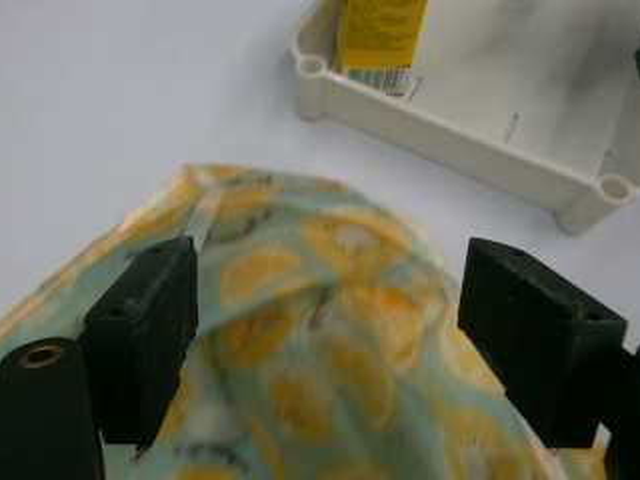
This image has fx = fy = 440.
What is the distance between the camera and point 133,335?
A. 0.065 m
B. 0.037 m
A
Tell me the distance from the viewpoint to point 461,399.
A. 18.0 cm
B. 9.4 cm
A
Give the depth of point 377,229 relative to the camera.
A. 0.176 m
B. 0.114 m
A
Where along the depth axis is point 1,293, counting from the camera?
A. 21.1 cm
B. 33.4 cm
A
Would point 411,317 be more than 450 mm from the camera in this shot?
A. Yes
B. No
B
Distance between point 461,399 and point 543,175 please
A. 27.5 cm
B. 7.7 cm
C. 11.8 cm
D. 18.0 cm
C
